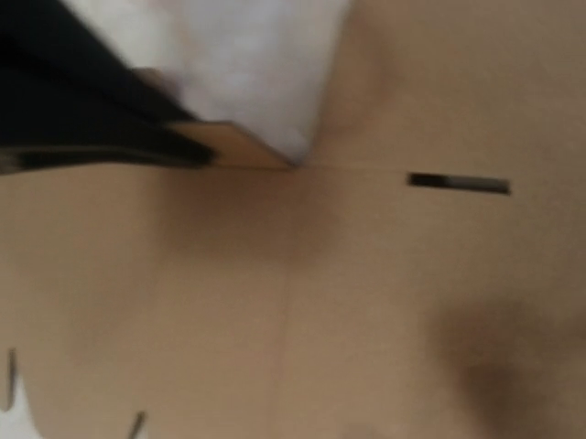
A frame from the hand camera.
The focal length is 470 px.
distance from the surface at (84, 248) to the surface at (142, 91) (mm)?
~116 mm.
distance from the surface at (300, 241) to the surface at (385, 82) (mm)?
~64 mm.
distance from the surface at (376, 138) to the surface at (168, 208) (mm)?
~92 mm.
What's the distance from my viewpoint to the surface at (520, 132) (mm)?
~135 mm.
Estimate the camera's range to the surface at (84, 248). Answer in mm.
~215 mm.
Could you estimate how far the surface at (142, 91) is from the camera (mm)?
~128 mm.
